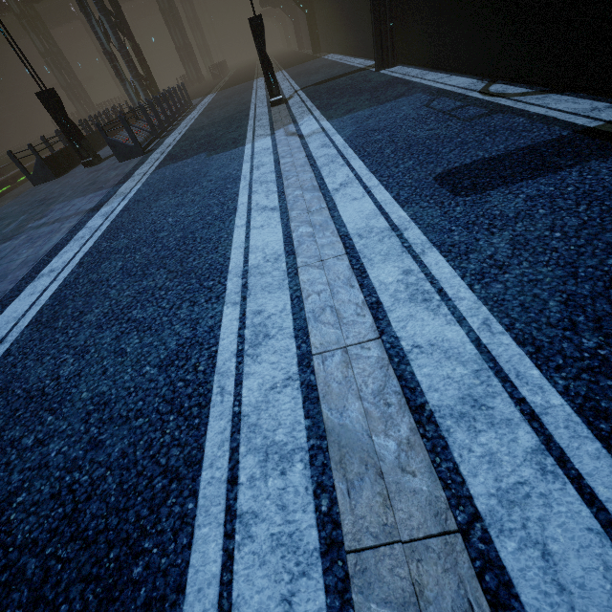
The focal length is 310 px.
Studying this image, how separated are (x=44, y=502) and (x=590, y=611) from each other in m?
3.05

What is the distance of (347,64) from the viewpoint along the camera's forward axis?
1511 centimetres

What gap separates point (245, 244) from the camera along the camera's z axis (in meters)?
4.11

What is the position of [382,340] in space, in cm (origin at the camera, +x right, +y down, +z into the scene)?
(60, 27, 240)

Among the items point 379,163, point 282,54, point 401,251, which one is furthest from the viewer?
point 282,54

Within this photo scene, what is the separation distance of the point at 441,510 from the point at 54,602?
213 centimetres

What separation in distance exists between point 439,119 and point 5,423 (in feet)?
25.1

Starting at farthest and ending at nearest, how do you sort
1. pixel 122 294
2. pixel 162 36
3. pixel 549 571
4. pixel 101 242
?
pixel 162 36, pixel 101 242, pixel 122 294, pixel 549 571

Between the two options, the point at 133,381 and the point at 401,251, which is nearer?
the point at 133,381

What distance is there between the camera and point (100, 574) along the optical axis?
170 centimetres

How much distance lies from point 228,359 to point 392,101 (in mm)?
7993

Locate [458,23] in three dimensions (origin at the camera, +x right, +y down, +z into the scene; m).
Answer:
(3.75, -6.95, 7.53)

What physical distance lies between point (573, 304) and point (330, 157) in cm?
479

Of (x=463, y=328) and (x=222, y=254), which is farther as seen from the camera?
(x=222, y=254)

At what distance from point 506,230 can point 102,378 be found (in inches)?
162

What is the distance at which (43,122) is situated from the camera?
46469mm

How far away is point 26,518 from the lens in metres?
2.05

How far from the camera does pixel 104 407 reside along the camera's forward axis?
260cm

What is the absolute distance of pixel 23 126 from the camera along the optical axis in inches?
1682

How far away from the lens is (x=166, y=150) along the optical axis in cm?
1046

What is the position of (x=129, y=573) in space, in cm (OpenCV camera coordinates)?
(-96, 146, 167)

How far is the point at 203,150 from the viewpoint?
355 inches

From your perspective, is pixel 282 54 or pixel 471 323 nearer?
pixel 471 323
